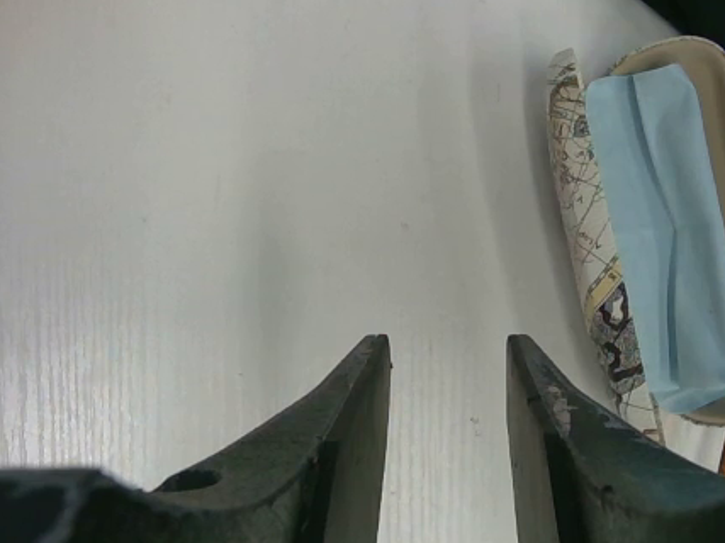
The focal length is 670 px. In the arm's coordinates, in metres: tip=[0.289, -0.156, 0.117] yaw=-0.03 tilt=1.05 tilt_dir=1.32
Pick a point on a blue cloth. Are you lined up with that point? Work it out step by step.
Blue cloth: pixel (700, 345)
Going straight down, the gripper lands at: (346, 348)
Gap right in the picture ≈ 0.128 m
Gap up in the picture ≈ 0.001 m
Picture right, in the arm's axes = (cos(yaw), sin(yaw)) = (cos(-0.03), sin(-0.03)) = (1.000, -0.030)
Picture up, in the arm's axes = (-sin(yaw), cos(yaw)) = (0.030, 1.000)
Move = gap right × picture right + gap up × picture up = 0.128 × (1.000, -0.030) + 0.001 × (0.030, 1.000) = (0.128, -0.003) m
Goal = tip + move = (0.289, -0.156) + (0.128, -0.003) = (0.417, -0.159) m
Length of the move = √(0.128² + (-0.003)²) = 0.128 m
Lined up (within 0.02 m)? 0.128 ≥ 0.02, so no
